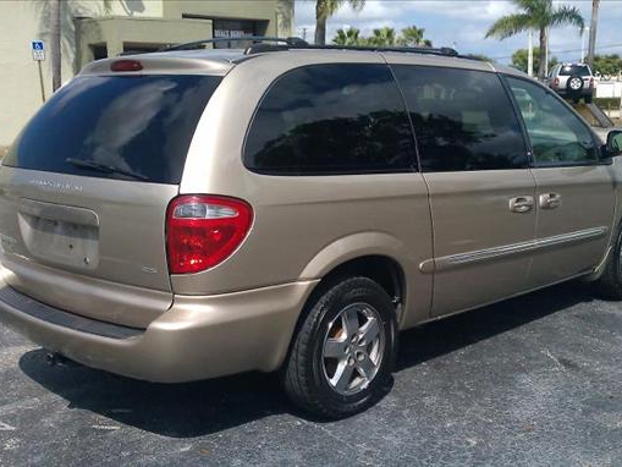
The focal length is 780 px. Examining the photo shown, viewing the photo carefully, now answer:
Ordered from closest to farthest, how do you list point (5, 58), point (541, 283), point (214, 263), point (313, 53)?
point (214, 263) → point (313, 53) → point (541, 283) → point (5, 58)

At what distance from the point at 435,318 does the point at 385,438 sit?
0.93 metres

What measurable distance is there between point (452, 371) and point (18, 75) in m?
22.7

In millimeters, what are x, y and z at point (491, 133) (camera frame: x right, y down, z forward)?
(1082, -596, 4607)

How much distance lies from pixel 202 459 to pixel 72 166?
1.49 metres

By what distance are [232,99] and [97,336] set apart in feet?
4.00

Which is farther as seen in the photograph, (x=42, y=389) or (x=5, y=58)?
(x=5, y=58)

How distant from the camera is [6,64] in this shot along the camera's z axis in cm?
2394

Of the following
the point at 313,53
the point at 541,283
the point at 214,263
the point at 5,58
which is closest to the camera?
the point at 214,263

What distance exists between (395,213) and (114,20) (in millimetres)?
21456

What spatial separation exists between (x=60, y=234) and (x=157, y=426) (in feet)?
3.45

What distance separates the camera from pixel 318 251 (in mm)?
3636

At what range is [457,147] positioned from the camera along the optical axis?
14.4 ft

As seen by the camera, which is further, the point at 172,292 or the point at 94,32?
the point at 94,32

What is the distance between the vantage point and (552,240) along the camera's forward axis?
16.3ft

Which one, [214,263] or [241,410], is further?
[241,410]

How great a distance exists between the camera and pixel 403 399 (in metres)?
4.15

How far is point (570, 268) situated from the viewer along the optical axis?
5.28 metres

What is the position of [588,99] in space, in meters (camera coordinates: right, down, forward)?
(8.37, -4.04, 23.14)

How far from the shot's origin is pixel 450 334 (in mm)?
5209

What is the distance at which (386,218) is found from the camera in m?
3.92

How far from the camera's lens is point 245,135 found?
11.4 feet

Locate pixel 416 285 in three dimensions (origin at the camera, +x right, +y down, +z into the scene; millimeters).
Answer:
(564, 279, 4147)
